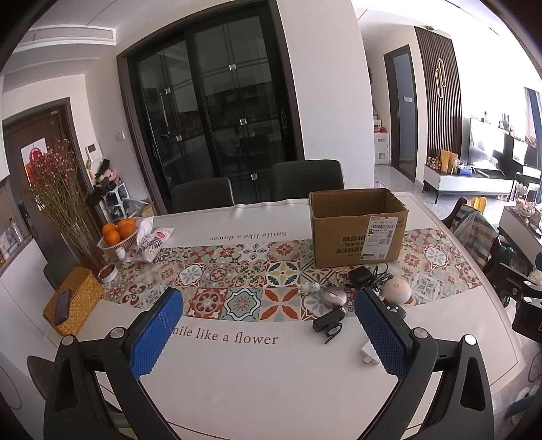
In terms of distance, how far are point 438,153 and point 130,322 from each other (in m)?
3.290

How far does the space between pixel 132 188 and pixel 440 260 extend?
248.6cm

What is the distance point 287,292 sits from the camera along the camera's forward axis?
479 millimetres

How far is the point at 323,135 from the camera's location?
146.8cm

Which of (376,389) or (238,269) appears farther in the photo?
(238,269)

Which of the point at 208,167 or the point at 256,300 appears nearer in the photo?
the point at 256,300

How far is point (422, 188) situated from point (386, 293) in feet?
9.169

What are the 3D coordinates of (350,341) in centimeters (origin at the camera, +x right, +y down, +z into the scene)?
(15.8, 21.4, 34.0)

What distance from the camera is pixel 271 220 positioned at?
2.541 ft

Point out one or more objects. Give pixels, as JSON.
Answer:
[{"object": "woven yellow box", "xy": [74, 299]}]

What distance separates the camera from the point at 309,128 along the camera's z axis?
4.753 feet

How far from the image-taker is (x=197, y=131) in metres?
1.655

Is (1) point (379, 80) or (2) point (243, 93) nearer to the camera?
(2) point (243, 93)

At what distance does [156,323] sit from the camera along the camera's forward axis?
0.078 m

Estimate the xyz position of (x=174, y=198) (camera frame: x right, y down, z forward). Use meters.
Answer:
(-0.516, -0.172, 1.052)

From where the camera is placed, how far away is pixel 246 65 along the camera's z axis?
128.7 centimetres

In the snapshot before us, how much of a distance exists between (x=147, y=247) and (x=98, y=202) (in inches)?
69.13

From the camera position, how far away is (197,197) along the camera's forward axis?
101.7cm
